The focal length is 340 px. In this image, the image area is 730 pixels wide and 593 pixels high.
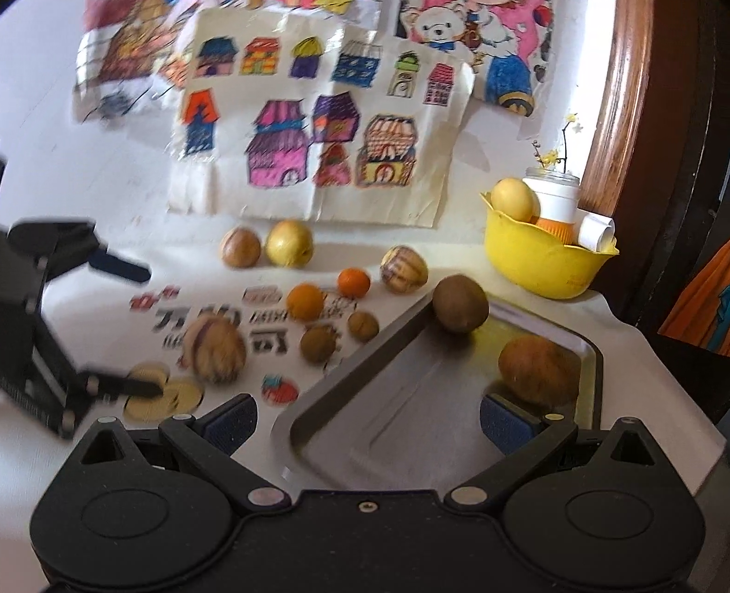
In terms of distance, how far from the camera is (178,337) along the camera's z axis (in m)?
0.27

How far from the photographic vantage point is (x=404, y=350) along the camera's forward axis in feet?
0.98

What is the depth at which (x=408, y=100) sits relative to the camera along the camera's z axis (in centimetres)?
39.3

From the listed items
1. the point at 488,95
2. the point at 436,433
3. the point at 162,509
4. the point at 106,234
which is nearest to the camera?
the point at 162,509

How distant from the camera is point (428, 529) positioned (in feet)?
0.15

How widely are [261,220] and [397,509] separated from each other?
1.364 ft

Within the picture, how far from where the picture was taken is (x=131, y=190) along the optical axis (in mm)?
347

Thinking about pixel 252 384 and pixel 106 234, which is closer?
pixel 252 384

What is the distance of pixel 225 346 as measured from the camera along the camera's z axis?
0.720ft

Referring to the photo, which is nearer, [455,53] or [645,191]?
[455,53]

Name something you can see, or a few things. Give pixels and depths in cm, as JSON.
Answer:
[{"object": "brown fruit", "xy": [539, 370], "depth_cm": 23.5}, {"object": "kiwi", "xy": [459, 304], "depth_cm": 31.3}]

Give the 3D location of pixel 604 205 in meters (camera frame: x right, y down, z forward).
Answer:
(0.371, -0.146, 0.431)

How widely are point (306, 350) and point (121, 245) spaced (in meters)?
0.32

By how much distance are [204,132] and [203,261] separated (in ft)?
0.51

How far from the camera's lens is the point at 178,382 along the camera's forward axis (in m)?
0.23

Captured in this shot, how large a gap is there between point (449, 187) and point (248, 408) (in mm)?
455

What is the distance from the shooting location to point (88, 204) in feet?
1.08

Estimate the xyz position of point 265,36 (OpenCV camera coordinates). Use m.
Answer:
(-0.110, -0.290, 0.293)
